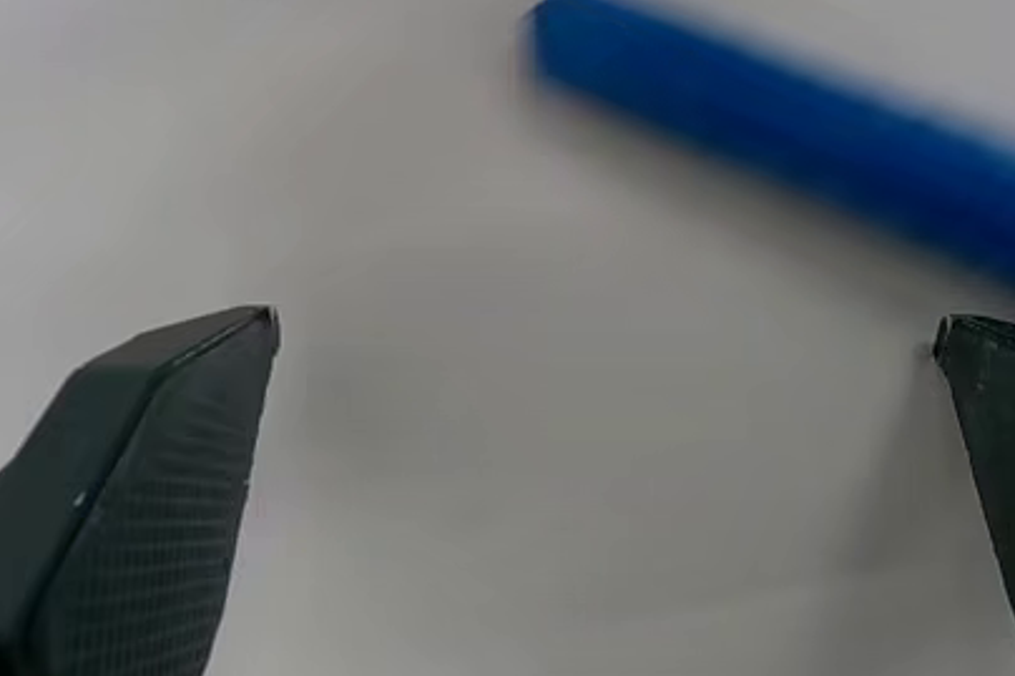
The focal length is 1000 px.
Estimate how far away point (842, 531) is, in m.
0.096
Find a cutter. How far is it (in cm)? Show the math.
Pixel: (925, 192)
Edge pixels: (929, 245), (977, 129)
Apparent span = sqrt((977 - 929)**2 + (245 - 129)**2) = 126 px
True span ~ 1.3 cm
Distance from the camera = focal length * true span / apparent span = 1000 * 1.3 / 126 = 10.3 cm
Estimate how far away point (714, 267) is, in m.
0.106
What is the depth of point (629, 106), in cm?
11.0
